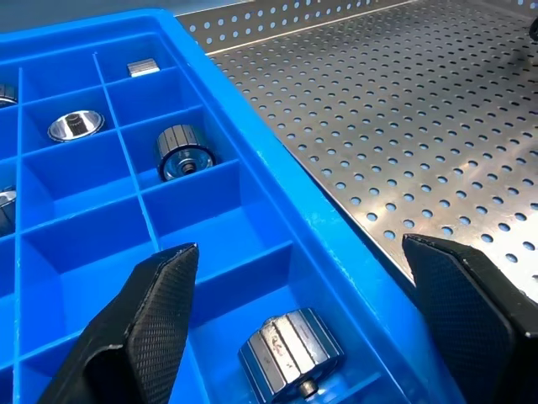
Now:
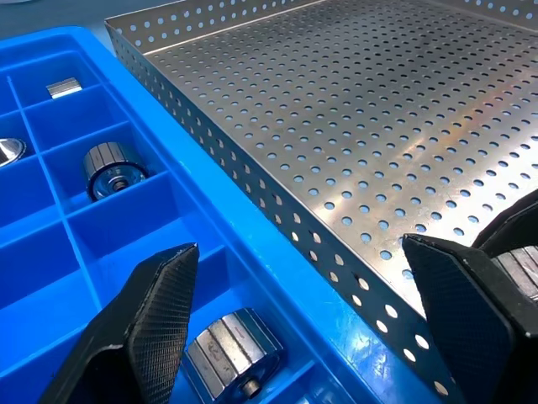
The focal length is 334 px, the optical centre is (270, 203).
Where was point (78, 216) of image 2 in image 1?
[150, 193]
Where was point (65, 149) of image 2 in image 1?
[141, 126]
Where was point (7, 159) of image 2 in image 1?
[86, 130]
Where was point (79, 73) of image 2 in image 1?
[157, 54]
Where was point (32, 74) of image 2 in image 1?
[115, 52]
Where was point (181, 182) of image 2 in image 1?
[254, 171]
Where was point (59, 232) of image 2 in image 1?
[132, 206]
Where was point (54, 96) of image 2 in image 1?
[133, 74]
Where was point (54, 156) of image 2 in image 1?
[130, 132]
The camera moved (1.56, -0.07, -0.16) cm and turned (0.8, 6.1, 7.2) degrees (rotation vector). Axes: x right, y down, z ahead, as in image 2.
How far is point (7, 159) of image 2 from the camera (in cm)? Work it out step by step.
Match in image 1: (86, 130)
Lens distortion: too large to triangulate
Estimated depth ≈ 19.4 cm
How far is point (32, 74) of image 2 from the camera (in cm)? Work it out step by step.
Match in image 1: (115, 52)
Lens distortion: small
With the camera's turn undone = (115, 52) rotated by (-0.8, -6.1, -7.2) degrees = (52, 73)
Parallax in x = 52 − 32 = 20 px
Pixels from centre = 52 − 270 = -218 px
Depth = (focal length × move right − pixels from centre × move ahead) / parallax = (334 × 1.56 − (-218) × (-0.16)) / 20 = (521.04 − 34.88) / 20 = 486.16 / 20 = 24.3 cm
